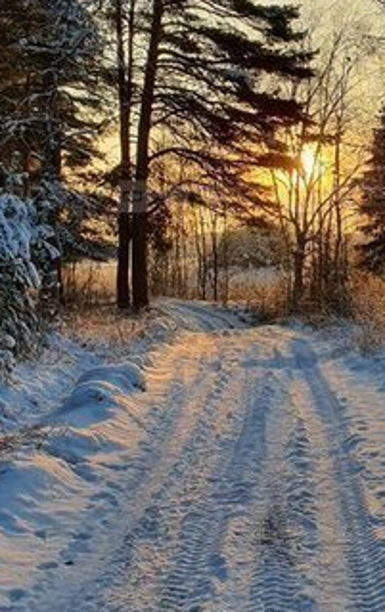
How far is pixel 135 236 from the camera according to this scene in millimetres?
22287

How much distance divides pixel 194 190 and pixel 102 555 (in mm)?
18114

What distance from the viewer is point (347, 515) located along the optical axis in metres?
6.42

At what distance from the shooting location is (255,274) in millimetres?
73156

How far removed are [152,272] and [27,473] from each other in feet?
132

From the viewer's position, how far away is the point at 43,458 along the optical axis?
7.69 metres

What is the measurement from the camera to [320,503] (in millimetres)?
6729

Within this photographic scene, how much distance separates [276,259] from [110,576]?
5185cm

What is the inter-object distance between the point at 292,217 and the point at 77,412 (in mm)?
25430

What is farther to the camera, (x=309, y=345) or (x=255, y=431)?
(x=309, y=345)

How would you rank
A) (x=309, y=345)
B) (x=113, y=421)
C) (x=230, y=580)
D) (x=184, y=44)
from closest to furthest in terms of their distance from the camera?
(x=230, y=580), (x=113, y=421), (x=309, y=345), (x=184, y=44)

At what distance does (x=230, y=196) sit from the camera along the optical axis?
22.9m

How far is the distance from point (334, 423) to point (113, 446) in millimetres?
2740

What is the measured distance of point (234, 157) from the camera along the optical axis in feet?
74.1

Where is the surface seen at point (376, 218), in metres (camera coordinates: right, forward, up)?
(7.52, 32.29, 3.57)

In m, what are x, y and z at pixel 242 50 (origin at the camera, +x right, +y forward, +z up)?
(1.37, 21.78, 7.01)

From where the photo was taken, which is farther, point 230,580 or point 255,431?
point 255,431

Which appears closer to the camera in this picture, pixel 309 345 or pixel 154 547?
pixel 154 547

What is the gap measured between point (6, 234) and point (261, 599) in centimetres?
832

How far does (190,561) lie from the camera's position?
18.2 ft

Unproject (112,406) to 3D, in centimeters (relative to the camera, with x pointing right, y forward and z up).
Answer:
(-95, 991, -120)

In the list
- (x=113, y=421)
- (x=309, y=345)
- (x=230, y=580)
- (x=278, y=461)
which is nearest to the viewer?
(x=230, y=580)

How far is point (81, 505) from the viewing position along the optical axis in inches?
271
